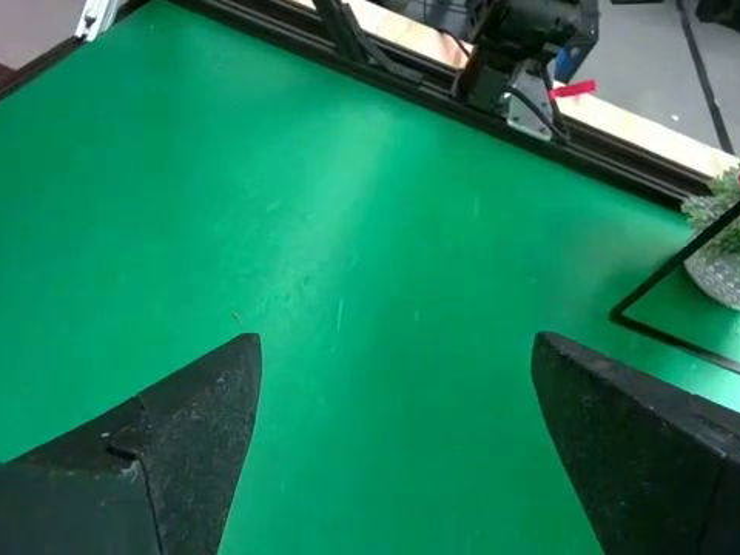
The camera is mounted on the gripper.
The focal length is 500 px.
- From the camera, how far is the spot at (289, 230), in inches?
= 15.2
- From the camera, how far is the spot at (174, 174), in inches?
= 15.3
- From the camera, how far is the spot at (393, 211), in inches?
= 16.9
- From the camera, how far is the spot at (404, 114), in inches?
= 20.5
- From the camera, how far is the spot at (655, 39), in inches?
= 126.7
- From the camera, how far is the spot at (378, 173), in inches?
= 17.9
